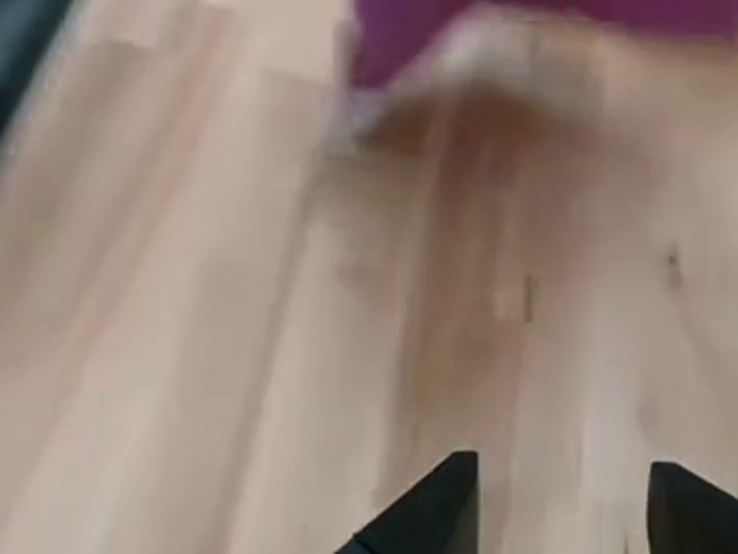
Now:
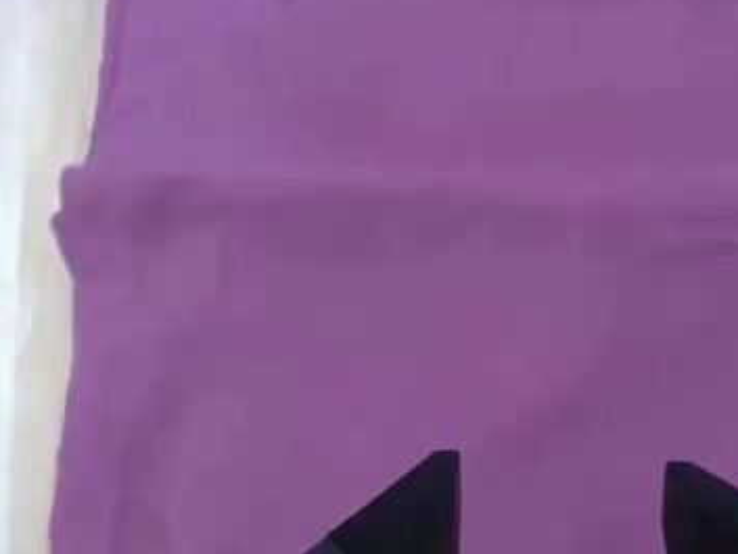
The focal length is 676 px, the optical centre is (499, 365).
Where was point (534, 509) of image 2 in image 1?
out of view
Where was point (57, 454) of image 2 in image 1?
out of view
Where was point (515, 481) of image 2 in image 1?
out of view
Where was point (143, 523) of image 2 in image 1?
out of view
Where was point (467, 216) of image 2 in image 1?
out of view
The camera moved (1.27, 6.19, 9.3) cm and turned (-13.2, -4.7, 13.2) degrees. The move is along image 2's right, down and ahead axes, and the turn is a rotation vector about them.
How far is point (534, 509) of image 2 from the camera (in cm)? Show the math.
Same point in image 1: out of view, so can't triangulate
Depth by eye ≈ 14.8 cm
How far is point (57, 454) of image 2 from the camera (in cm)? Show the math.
Same point in image 1: out of view, so can't triangulate
Depth by eye ≈ 15.3 cm
